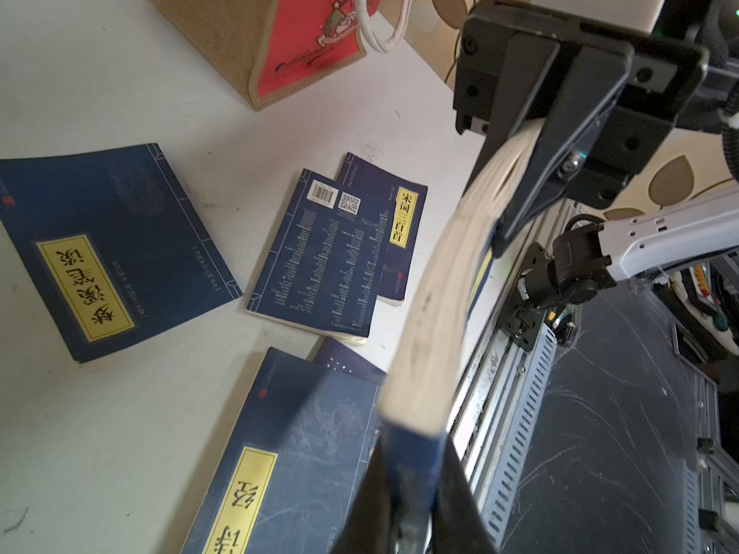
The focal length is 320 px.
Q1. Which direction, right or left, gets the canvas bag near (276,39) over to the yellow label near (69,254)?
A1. Left.

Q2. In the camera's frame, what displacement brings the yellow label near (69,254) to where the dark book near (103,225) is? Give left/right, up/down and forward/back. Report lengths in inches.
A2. Right: 0.4 inches, up: 1.0 inches, forward: 0.8 inches.

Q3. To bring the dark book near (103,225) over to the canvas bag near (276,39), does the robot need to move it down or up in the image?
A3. Up.

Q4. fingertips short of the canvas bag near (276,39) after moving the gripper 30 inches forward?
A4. Nope.

